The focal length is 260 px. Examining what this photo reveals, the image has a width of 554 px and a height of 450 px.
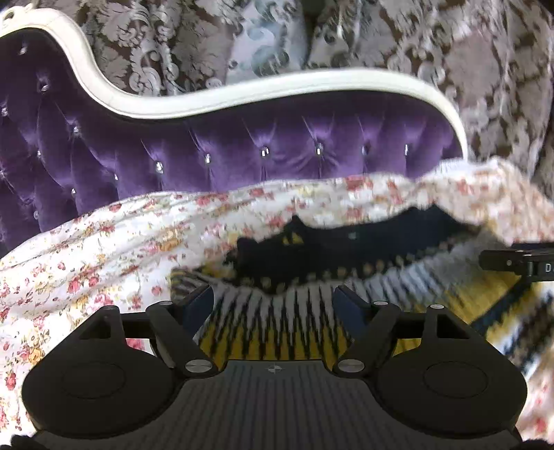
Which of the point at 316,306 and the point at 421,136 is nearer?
the point at 316,306

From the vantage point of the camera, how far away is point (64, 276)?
256 mm

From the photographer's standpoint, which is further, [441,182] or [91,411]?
[441,182]

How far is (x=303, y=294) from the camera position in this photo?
0.217m

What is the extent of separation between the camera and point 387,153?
1.414 feet

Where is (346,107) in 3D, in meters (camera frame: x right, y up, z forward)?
(0.123, 0.211, 0.394)

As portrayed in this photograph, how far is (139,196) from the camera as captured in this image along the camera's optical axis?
1.320ft

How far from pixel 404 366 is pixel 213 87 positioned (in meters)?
0.473

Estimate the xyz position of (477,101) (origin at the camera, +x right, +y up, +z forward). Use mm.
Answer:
(467, 297, 396)

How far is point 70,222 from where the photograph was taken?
358mm

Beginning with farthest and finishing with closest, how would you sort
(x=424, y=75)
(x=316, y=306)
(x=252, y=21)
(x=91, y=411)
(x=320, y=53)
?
(x=424, y=75) → (x=320, y=53) → (x=252, y=21) → (x=316, y=306) → (x=91, y=411)

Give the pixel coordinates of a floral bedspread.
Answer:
(87, 263)

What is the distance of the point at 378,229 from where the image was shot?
305mm

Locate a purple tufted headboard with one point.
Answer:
(242, 152)

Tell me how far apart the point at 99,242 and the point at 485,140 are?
82.9cm

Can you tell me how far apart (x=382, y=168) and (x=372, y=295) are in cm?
31.9

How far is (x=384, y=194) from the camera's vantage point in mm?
392

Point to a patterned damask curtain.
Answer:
[467,52]

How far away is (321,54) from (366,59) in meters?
0.102

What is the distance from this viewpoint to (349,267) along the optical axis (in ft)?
0.778
